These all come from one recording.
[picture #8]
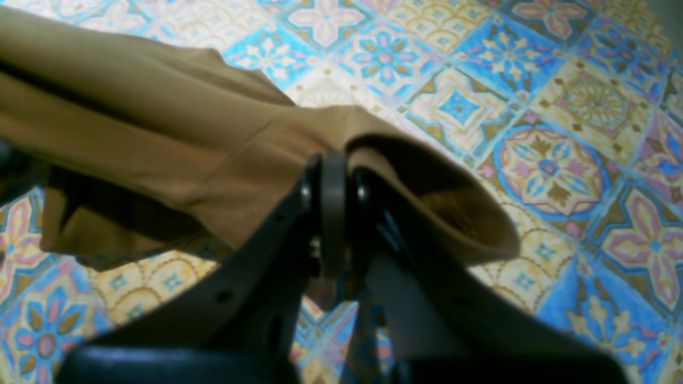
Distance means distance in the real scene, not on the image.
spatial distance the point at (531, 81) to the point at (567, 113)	4.3 cm
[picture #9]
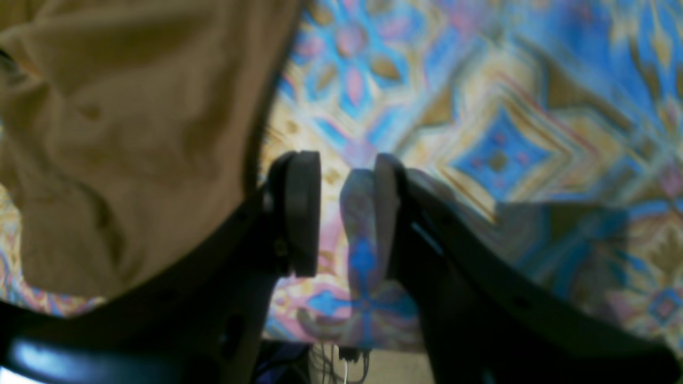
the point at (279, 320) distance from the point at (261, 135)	10.4 cm
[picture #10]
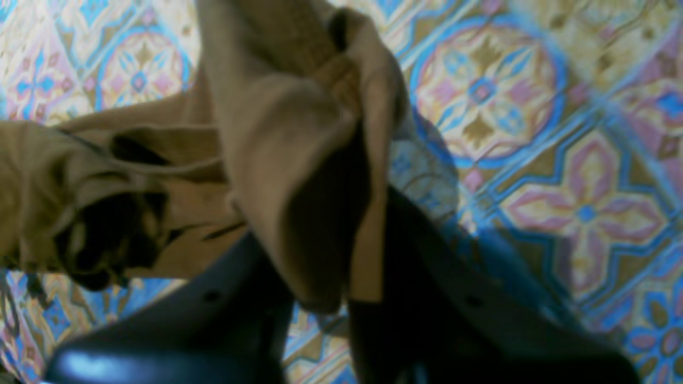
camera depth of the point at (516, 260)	16.8 cm
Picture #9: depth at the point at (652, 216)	11.6 cm
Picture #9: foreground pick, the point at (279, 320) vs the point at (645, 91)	the point at (645, 91)
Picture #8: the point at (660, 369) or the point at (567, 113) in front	the point at (660, 369)
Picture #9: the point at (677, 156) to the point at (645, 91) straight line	2.8 cm
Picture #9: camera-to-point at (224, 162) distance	15.5 cm
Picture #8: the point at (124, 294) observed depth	20.5 cm
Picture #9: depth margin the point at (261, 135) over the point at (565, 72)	3.5 cm
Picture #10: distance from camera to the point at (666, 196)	15.5 cm
